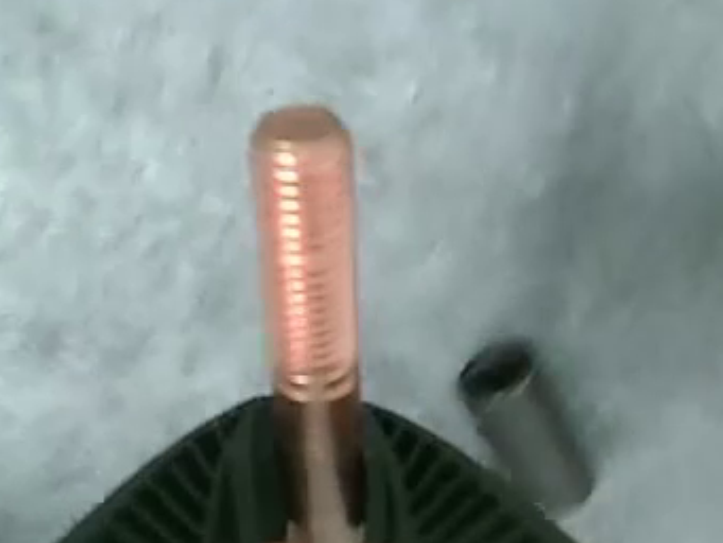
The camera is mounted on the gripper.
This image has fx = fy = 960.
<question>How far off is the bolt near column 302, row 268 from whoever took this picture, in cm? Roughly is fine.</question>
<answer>~10 cm</answer>
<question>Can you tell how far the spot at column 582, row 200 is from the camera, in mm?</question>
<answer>~187 mm</answer>
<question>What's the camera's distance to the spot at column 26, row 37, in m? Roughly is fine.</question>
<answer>~0.17 m</answer>
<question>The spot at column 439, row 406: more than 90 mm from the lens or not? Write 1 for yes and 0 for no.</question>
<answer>1</answer>
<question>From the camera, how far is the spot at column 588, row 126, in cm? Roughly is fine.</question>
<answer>~18 cm</answer>
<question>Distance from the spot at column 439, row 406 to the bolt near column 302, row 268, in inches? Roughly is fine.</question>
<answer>~4 in</answer>
